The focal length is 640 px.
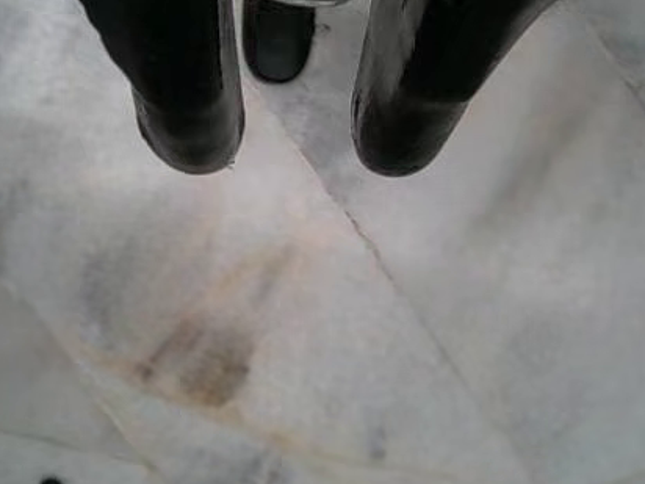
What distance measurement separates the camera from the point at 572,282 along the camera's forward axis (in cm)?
64.1

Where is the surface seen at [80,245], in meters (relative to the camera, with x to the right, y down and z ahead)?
(-0.234, 0.003, 0.600)

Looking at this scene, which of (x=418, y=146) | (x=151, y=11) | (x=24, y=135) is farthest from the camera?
(x=24, y=135)

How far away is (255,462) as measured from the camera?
64.0 cm

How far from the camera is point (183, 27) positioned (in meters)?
0.060

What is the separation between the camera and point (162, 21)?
0.193 feet

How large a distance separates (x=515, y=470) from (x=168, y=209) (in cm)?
43.1

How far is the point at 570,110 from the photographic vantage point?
0.622m

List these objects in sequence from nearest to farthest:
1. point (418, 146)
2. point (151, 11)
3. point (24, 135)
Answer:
1. point (151, 11)
2. point (418, 146)
3. point (24, 135)

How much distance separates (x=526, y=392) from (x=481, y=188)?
0.678 ft

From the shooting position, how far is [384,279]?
630 millimetres

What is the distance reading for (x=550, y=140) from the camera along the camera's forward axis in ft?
2.055

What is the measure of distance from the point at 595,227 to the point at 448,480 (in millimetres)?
288

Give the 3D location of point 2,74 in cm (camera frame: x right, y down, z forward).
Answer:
(-30.5, -15.9, 57.2)

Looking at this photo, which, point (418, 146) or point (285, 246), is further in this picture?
point (285, 246)

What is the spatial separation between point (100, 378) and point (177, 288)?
116mm

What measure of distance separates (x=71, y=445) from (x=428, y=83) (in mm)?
652

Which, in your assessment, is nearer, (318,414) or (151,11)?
(151,11)

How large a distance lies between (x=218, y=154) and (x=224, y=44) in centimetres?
2.5

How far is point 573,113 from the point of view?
0.623 metres

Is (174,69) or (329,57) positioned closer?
(174,69)

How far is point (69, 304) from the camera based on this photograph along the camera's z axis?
609mm

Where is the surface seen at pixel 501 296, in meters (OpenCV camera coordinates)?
(0.174, 0.052, 0.638)
